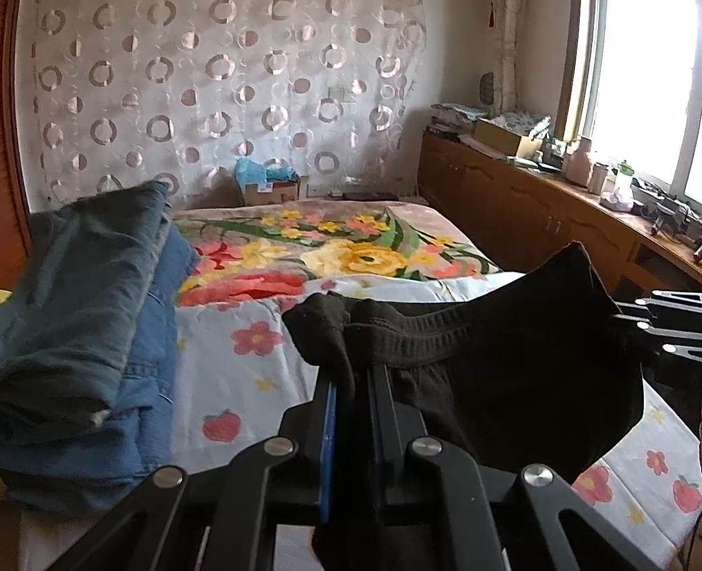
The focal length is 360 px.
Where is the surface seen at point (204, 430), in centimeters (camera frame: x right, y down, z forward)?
(-12.3, 12.1, 26.8)

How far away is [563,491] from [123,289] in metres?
0.251

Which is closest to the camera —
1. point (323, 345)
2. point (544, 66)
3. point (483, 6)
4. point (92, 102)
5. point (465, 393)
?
point (323, 345)

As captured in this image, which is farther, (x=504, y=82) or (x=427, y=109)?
(x=427, y=109)

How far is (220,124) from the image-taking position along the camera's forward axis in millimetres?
1713

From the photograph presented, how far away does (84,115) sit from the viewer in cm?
134.5

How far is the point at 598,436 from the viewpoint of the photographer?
16.0 cm

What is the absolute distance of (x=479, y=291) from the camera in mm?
498

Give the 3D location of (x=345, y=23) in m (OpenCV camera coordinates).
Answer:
(-0.031, -1.436, 1.609)

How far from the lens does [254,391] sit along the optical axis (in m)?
0.312

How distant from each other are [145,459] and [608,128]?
7.269 feet

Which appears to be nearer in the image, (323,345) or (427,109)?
(323,345)

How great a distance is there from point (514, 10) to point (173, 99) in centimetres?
199.5

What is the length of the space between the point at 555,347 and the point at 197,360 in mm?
312

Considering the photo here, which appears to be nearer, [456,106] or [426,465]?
[426,465]

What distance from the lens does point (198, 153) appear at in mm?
1742

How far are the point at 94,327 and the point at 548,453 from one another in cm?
26.4

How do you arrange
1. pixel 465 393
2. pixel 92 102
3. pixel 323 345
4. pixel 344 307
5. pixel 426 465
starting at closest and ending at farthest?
1. pixel 426 465
2. pixel 323 345
3. pixel 344 307
4. pixel 465 393
5. pixel 92 102

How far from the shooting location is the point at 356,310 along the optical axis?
0.143 m

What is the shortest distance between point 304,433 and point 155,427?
0.682 ft

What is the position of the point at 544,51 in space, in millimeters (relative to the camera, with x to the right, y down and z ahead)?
(1129, -1363, 1554)

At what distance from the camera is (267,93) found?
1715 mm

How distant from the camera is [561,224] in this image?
137.1 cm
